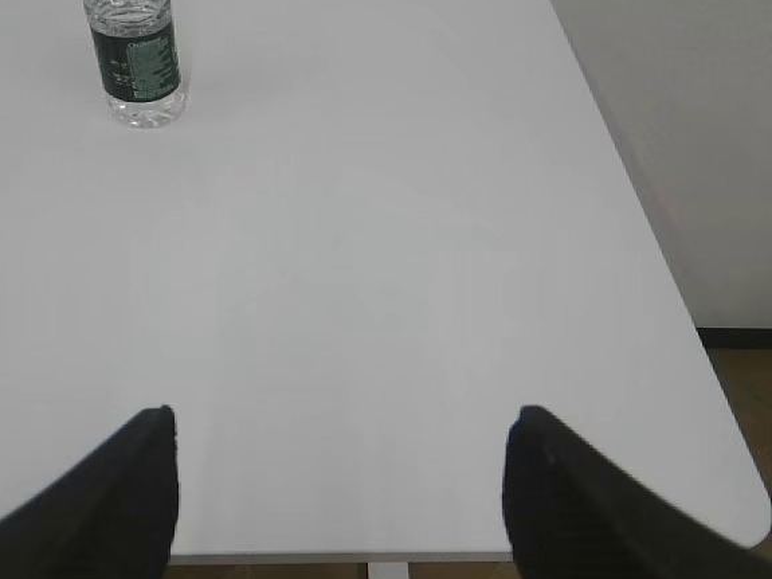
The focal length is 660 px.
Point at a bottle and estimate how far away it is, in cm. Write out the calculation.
Position in the image: (132, 23)
Edge pixels: (99, 63), (176, 51)
Apparent size = √((176 − 99)² + (63 − 51)²) = 78 px
Real size ≈ 5.6 cm
Depth = focal length × real size ÷ apparent size = 660 × 5.6 ÷ 78 = 47.4 cm
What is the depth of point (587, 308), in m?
0.443
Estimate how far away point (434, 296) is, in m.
0.439
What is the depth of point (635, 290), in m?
0.457
